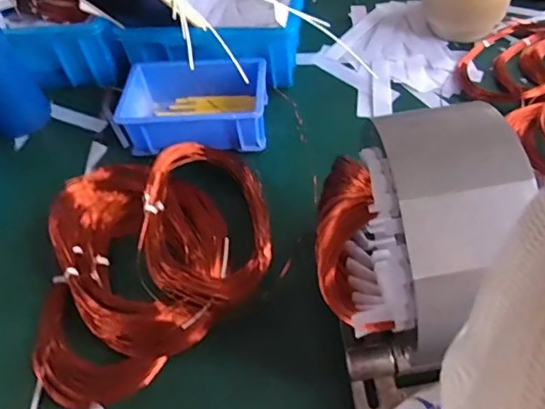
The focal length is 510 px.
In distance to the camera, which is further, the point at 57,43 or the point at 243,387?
the point at 57,43

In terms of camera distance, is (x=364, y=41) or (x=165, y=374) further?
(x=364, y=41)

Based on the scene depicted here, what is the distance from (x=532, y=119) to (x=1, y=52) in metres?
0.535

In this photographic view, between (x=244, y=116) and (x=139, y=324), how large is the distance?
208mm

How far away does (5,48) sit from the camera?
517 mm

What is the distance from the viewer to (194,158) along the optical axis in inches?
19.58

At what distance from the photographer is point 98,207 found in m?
0.466

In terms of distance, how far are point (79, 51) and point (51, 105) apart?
77 millimetres

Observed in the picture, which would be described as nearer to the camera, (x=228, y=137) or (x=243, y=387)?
(x=243, y=387)

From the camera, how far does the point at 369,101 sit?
1.839 ft

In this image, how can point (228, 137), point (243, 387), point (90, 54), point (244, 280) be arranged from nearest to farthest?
point (243, 387)
point (244, 280)
point (228, 137)
point (90, 54)

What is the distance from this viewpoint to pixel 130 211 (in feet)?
1.563

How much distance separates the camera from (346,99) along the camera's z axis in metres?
0.576

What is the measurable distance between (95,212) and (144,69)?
0.190 meters

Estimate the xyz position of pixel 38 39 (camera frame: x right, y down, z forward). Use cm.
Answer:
(-24.8, -17.9, 55.3)

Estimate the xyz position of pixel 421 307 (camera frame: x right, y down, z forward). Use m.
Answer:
(0.076, 0.051, 0.260)

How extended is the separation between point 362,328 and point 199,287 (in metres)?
0.154

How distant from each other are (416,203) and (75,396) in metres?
0.291

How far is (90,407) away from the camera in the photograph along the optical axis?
399 mm

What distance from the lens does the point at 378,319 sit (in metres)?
0.308

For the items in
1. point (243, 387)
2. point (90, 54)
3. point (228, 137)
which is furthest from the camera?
point (90, 54)

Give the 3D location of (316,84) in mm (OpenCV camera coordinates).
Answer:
(54, -145, 598)

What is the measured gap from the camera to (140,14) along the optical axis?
23.07 inches
